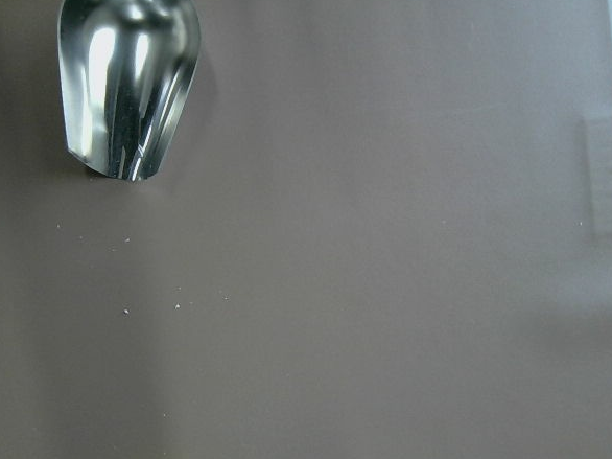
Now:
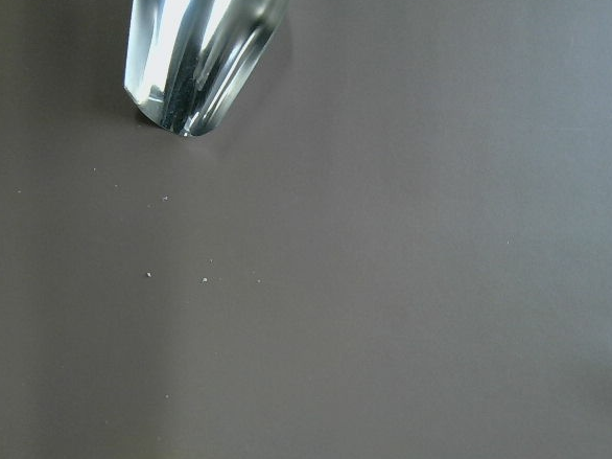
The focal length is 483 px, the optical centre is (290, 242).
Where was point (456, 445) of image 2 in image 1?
[429, 409]
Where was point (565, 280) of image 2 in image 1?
[501, 245]
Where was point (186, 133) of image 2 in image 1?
[134, 177]
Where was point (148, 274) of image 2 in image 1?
[126, 311]
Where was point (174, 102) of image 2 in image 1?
[118, 152]
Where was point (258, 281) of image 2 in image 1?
[226, 298]
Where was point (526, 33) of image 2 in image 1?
[429, 27]
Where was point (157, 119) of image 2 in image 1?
[105, 171]
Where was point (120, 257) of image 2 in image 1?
[97, 300]
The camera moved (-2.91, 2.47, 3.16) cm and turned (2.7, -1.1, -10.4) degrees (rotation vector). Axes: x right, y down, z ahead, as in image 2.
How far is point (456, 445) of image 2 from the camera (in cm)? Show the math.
In image 1: (429, 409)
Lens distortion: small
Without the rotation = (429, 409) rotated by (-2.7, 1.1, 10.4) degrees = (406, 460)
Shift in x = 406 - 456 = -50 px
Pixels from centre = 406 - 290 = 116 px
Depth = (focal length · move right - pixels from centre · move ahead) / shift = (483 · (-2.91) - 116 · 3.16) / (-50) = (-1405.53 - 366.56) / (-50) = -1772.09 / (-50) = 35.4 cm
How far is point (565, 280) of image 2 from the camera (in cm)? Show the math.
In image 1: (501, 245)
Lens distortion: small
Without the rotation = (501, 245) rotated by (-2.7, 1.1, 10.4) degrees = (507, 307)
Shift in x = 507 - 565 = -58 px
Pixels from centre = 507 - 290 = 217 px
Depth = (focal length · move right - pixels from centre · move ahead) / shift = (483 · (-2.91) - 217 · 3.16) / (-58) = (-1405.53 - 685.72) / (-58) = -2091.25 / (-58) = 36.1 cm
